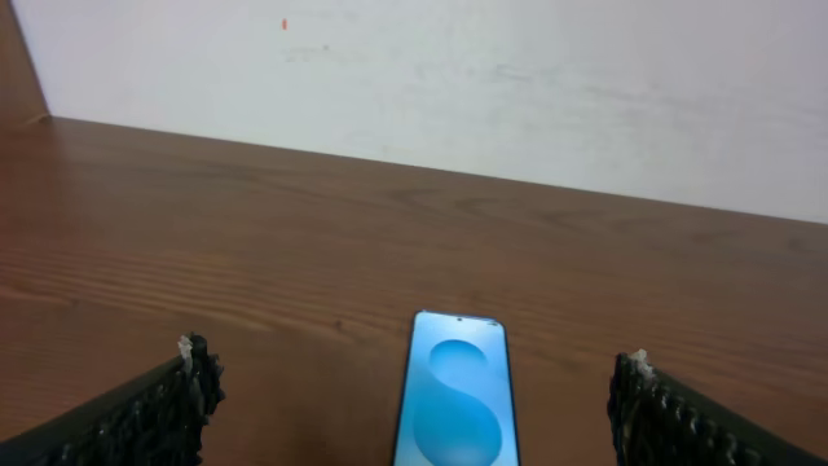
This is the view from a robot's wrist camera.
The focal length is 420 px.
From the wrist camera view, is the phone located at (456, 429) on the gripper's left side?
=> Nope
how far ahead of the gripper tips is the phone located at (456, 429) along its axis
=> Around 109 millimetres
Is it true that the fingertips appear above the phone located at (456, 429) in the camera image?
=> Yep
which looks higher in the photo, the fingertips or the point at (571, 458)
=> The fingertips
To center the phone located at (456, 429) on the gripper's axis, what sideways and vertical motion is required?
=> 25 millimetres to the right / 150 millimetres down
